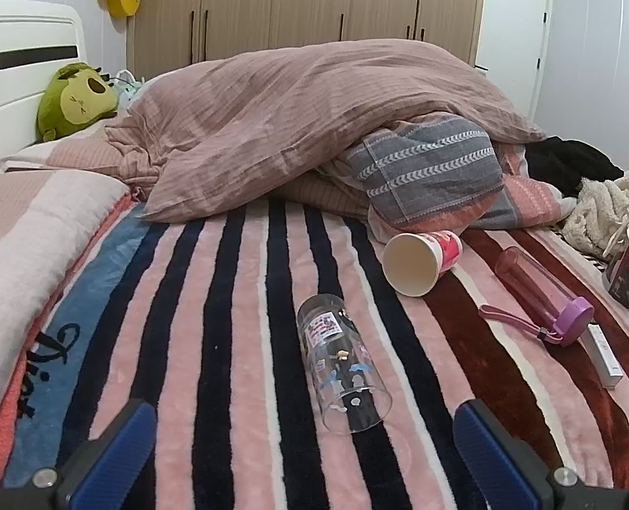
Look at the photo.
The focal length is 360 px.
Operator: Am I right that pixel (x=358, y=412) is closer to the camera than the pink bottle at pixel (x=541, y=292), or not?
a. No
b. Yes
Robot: b
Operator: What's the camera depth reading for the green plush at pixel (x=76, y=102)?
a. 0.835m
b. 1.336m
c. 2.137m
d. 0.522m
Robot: a
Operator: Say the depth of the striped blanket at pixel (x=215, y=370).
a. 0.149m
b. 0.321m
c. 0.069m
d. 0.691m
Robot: b
